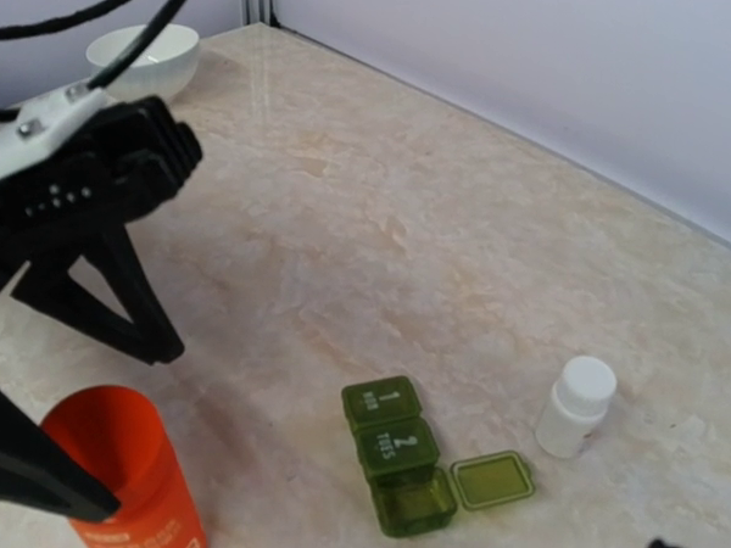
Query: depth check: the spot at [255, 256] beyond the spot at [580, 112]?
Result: No
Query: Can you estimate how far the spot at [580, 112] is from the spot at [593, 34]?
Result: Approximately 8.0 centimetres
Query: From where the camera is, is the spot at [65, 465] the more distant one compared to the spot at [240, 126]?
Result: No
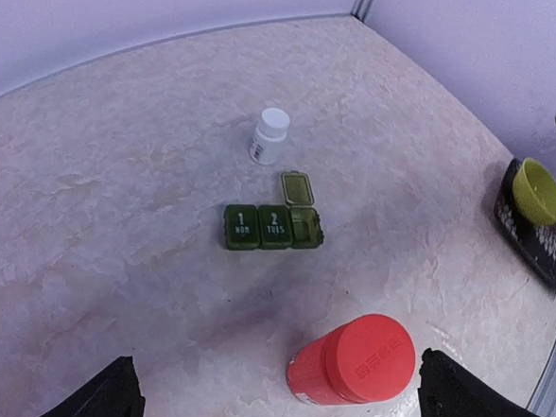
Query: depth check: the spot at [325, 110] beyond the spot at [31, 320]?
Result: Yes
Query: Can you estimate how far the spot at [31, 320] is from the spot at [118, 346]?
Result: Approximately 8.3 centimetres
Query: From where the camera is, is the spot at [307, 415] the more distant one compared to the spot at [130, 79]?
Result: No
